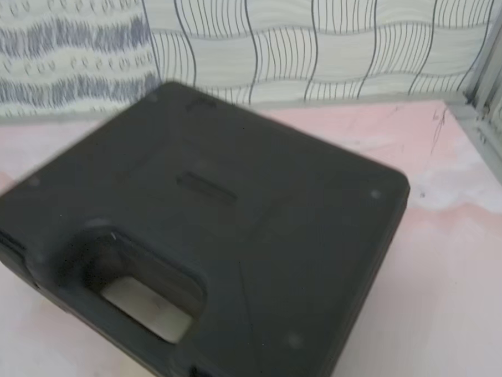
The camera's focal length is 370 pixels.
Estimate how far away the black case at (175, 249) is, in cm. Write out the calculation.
True size: about 18.5 cm
Opposite edges: (128, 354), (240, 108)
Apparent size = sqrt((240 - 128)^2 + (354 - 108)^2) = 270 px
Depth = focal length * true size / apparent size = 370 * 18.5 / 270 = 25.4 cm
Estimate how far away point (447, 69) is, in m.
0.463
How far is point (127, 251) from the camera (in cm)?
23.1
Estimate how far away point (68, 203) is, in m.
0.234
